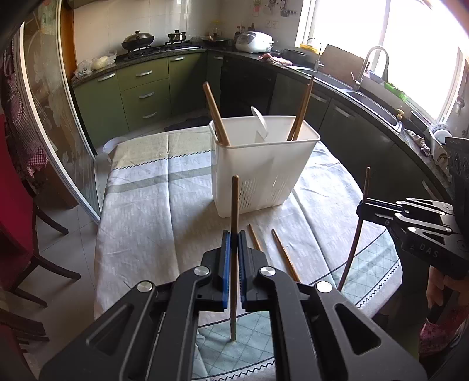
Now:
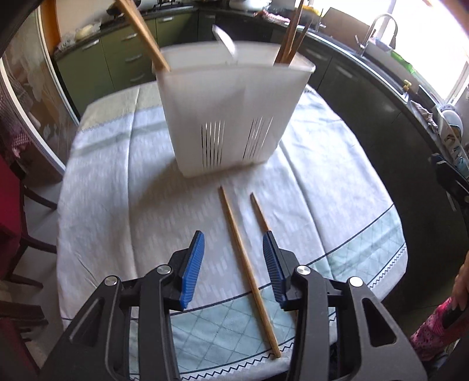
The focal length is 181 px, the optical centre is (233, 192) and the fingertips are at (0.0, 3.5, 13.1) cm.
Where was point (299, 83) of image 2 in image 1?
[309, 149]
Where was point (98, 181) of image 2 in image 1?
[141, 216]
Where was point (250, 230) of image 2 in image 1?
[273, 256]
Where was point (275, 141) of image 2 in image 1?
[289, 189]
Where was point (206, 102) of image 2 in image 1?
[249, 167]
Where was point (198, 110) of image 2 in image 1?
[243, 172]
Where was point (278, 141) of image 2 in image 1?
[292, 189]
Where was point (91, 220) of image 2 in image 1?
[137, 249]
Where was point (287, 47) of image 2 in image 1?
[300, 118]
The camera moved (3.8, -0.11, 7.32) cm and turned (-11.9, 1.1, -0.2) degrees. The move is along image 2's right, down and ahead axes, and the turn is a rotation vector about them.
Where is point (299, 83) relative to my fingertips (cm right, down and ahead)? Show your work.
In image 1: (309, 149)
Lens distortion: too large to triangulate
Depth ≈ 13.9 cm
Right of the camera ≈ 6.2 cm
Down from the camera ≈ -10.2 cm
Offset = (right, down, depth) − fingertips = (6.2, -10.2, 13.9) − (0.0, 3.5, 13.1) = (6.2, -13.7, 0.8) cm
If I closed now, would that point be between the fingertips? no
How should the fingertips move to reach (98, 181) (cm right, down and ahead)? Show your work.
In image 1: (141, 216)
Lens distortion: too large to triangulate
Depth ≈ 22.3 cm
Right of the camera ≈ -21.0 cm
Down from the camera ≈ -1.7 cm
Offset = (right, down, depth) − fingertips = (-21.0, -1.7, 22.3) − (0.0, 3.5, 13.1) = (-21.0, -5.2, 9.2) cm
If I closed now, would that point be between the fingertips? no
